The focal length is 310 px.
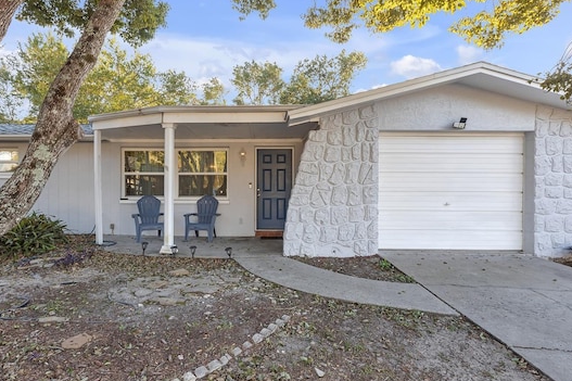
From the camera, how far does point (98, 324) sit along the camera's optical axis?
2800mm

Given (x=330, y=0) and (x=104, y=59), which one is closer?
(x=330, y=0)

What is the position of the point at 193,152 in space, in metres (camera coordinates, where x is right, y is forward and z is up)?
(-2.19, 7.20, 0.89)

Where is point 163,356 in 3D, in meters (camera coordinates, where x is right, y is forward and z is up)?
(-0.95, 2.33, -1.28)

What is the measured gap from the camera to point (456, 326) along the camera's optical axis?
10.2ft

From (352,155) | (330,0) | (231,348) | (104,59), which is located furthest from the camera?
(104,59)

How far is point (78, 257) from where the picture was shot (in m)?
4.70

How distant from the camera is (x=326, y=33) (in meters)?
7.27

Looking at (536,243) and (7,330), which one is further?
(536,243)

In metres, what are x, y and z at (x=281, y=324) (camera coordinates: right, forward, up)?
(-0.05, 2.94, -1.27)

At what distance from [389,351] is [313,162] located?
3.26m

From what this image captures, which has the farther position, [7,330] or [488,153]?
[488,153]

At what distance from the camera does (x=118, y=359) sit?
7.42ft

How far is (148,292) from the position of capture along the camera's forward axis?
3623 millimetres

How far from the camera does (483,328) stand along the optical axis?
9.93ft

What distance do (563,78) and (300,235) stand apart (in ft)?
12.4

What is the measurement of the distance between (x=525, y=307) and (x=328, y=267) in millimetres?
2336

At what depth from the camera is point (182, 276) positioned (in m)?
4.27

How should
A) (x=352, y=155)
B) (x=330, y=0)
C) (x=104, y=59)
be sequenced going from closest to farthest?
(x=352, y=155), (x=330, y=0), (x=104, y=59)

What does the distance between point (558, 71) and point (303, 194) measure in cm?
342

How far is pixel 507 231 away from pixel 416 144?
2.29 m

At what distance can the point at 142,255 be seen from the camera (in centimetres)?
521

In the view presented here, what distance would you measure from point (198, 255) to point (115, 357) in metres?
3.04
